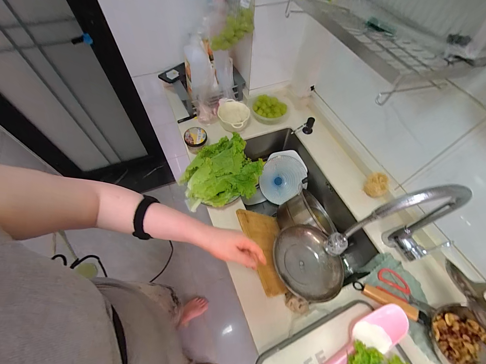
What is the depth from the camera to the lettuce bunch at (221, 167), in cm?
69.7
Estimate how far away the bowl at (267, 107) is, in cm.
90.3
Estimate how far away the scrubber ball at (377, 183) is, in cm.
73.2
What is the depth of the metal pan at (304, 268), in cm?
66.3
